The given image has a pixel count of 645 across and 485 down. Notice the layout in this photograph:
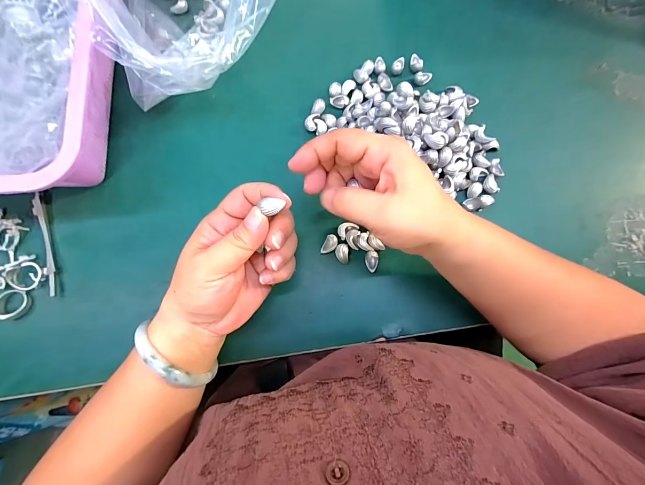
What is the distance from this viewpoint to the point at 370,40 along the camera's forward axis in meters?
0.35

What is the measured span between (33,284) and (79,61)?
7.96 inches

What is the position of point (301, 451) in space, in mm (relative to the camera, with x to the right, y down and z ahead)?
(-11, 115, 174)

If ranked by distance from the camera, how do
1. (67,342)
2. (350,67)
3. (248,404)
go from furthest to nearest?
(350,67)
(67,342)
(248,404)

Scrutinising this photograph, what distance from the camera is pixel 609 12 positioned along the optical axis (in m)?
0.35

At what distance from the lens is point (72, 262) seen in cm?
30.6

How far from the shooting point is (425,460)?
15.7cm

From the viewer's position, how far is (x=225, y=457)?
0.18 meters

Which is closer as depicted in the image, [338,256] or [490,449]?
[490,449]

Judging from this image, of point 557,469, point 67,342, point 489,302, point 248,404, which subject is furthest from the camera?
point 67,342

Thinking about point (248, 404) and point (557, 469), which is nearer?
point (557, 469)

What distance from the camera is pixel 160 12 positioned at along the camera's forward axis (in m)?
0.35

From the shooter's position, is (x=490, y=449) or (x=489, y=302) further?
(x=489, y=302)

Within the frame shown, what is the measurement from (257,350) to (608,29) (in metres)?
0.51

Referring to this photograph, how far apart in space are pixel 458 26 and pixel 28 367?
554mm

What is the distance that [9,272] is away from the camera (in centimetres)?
29.6

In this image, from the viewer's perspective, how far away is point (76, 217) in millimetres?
315

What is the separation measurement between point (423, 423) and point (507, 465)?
0.04m

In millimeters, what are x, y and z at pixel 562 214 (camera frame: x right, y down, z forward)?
(247, -29, 319)

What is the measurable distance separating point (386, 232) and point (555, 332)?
0.501 ft

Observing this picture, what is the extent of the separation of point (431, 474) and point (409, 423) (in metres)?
0.02

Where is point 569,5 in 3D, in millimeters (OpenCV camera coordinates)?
(283, -270, 356)

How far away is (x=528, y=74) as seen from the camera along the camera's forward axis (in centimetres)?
34.8
